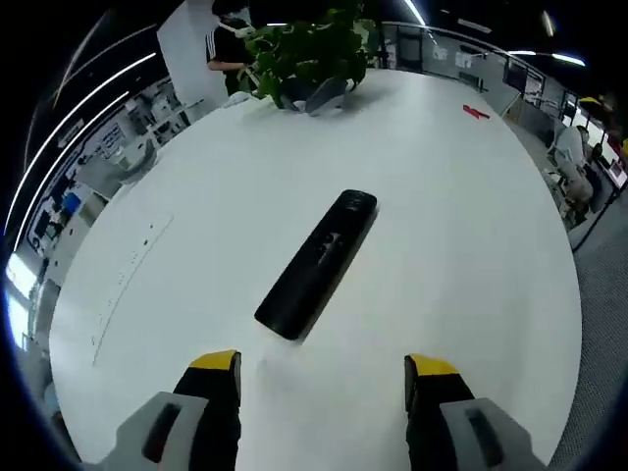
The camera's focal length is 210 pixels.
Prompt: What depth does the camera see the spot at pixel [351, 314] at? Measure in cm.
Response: 14.8 cm

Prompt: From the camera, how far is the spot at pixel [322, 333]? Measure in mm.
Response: 143 mm

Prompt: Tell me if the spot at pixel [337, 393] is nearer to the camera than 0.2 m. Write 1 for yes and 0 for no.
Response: 1

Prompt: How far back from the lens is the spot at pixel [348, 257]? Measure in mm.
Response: 175 mm

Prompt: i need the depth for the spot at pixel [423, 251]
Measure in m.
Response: 0.170 m

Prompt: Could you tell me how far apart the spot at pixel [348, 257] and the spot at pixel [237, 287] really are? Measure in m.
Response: 0.101 m

